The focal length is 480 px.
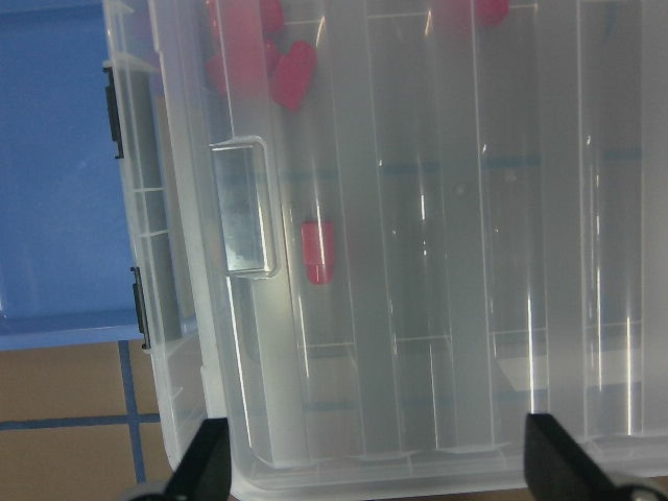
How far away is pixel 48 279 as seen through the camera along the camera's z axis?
47.0 cm

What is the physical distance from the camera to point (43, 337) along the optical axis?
1.506 ft

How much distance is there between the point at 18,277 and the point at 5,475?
8.58 inches

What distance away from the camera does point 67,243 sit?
46.5 cm

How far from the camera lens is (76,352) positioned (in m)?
0.484

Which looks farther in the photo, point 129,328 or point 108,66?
point 129,328

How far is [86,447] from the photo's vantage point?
19.78 inches

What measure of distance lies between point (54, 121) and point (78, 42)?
0.246ft

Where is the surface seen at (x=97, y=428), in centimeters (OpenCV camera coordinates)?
(-24.7, 18.2, 49.9)

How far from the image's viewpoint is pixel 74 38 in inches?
17.13

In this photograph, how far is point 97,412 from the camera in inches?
19.51

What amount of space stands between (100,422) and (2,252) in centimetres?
19.5

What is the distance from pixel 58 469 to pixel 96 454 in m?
0.045

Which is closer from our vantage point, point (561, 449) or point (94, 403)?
point (561, 449)

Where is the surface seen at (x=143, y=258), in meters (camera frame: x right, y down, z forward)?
(-0.116, 0.004, 0.291)

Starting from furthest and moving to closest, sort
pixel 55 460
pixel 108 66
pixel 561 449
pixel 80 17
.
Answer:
pixel 55 460 > pixel 80 17 > pixel 108 66 > pixel 561 449

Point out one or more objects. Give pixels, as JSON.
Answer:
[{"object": "red block", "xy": [318, 252]}]

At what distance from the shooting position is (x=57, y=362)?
48.6 cm
